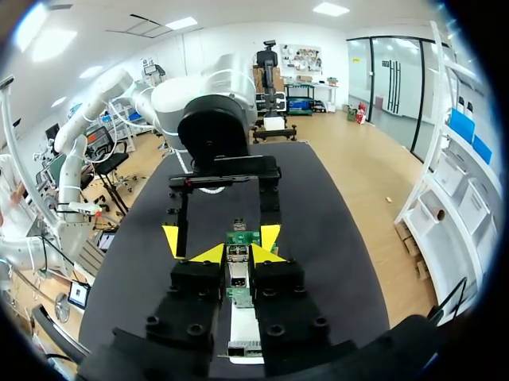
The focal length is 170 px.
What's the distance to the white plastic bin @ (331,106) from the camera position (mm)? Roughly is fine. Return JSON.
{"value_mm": 3586}
